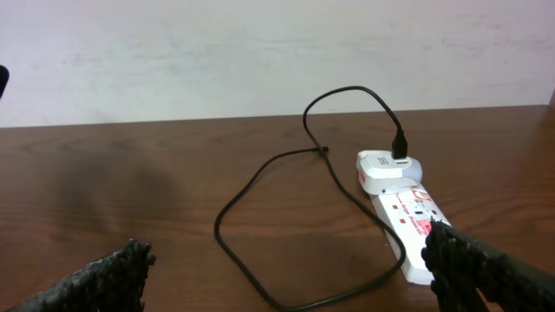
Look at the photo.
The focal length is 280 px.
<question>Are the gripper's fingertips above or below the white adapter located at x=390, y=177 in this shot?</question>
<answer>Below.</answer>
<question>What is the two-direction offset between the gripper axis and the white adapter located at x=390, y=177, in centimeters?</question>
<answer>13.2 cm to the right, then 8.7 cm down.</answer>
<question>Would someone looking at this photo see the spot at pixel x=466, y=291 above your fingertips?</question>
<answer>No.</answer>
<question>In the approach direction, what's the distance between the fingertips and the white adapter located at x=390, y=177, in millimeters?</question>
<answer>About 213 mm.</answer>
